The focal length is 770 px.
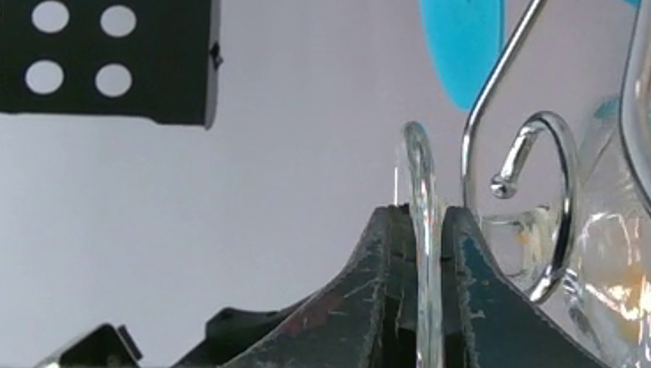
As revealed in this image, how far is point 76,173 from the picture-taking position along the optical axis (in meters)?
0.82

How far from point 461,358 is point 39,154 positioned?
796 millimetres

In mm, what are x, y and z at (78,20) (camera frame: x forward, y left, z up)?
(542, 165, 113)

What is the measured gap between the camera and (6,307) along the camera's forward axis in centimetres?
81.1

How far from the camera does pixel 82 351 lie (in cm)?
44.7

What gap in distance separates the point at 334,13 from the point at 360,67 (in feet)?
0.22

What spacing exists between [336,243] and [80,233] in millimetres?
254

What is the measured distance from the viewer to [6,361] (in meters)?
0.81

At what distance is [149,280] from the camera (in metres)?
0.82

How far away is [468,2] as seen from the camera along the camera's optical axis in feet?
0.73

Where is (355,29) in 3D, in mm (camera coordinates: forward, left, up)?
(832, -34, 170)

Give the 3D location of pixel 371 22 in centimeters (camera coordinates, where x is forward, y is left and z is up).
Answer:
(83.2, -5.2, 17.9)

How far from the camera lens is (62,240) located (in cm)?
81.4

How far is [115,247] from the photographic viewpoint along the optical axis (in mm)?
816

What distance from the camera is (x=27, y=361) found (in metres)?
0.81

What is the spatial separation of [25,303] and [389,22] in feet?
1.52

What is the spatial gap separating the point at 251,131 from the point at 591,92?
38.3cm

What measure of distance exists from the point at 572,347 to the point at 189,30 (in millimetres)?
501
